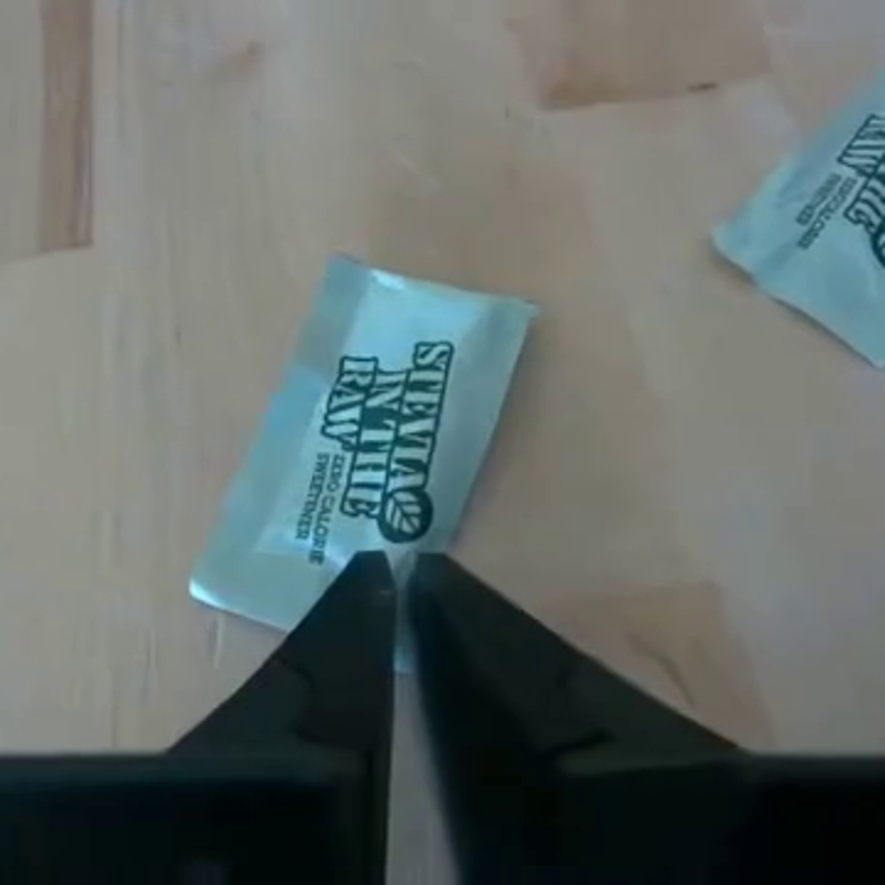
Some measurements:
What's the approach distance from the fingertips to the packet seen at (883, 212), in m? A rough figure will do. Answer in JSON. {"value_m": 0.04}
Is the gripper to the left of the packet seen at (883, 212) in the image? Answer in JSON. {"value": true}
